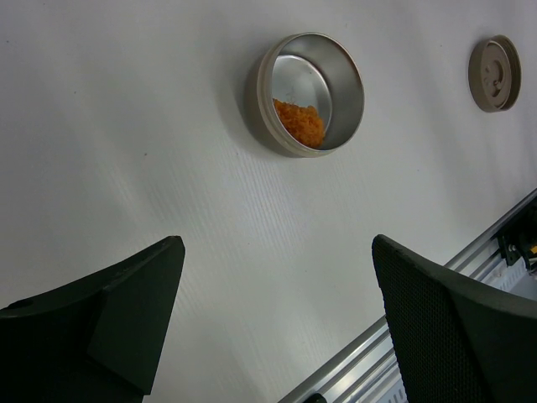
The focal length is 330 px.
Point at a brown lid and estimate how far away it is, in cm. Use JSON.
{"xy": [495, 71], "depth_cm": 52.1}
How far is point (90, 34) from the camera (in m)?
0.259
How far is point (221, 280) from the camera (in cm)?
32.2
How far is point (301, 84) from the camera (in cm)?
35.0
